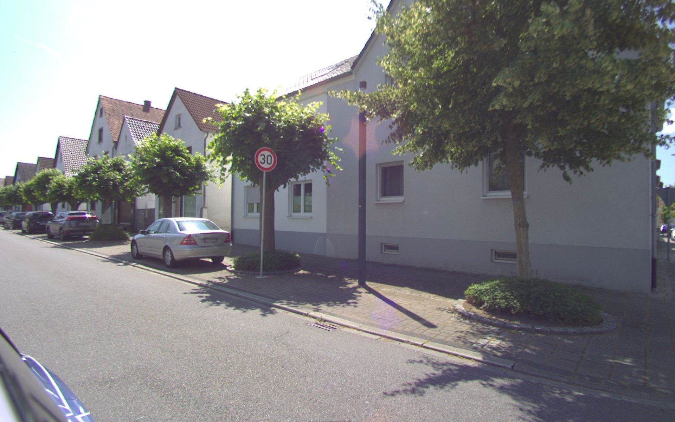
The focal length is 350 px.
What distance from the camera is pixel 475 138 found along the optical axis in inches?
198

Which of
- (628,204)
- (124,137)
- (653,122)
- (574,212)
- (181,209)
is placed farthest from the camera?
(124,137)

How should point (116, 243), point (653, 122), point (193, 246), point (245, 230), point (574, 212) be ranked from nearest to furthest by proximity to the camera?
1. point (653, 122)
2. point (574, 212)
3. point (193, 246)
4. point (245, 230)
5. point (116, 243)

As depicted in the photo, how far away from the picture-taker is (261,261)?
30.2 ft

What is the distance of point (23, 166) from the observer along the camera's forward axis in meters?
66.1

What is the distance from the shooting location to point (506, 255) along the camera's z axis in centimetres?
891

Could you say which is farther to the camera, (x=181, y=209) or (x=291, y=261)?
(x=181, y=209)

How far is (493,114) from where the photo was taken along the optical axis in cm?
451

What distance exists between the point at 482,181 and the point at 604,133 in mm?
4008

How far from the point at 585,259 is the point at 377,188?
19.2 feet

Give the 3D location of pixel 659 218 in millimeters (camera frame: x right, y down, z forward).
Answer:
(6669, 173, 7144)

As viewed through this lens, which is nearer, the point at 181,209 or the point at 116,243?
the point at 116,243

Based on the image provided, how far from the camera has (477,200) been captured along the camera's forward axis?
927cm

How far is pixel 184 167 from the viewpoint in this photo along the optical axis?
14.7 meters

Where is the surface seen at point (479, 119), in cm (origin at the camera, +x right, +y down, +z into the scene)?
(188, -112, 447)

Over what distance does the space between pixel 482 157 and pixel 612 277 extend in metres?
4.22

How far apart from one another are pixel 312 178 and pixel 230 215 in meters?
9.03

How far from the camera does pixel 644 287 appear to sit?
7062 millimetres

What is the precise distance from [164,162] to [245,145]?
6.73 meters

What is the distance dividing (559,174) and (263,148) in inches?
276

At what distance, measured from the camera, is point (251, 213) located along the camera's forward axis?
54.8 ft

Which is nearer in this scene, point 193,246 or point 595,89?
point 595,89

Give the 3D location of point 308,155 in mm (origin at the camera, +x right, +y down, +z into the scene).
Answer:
(-616, -1362, 9157)
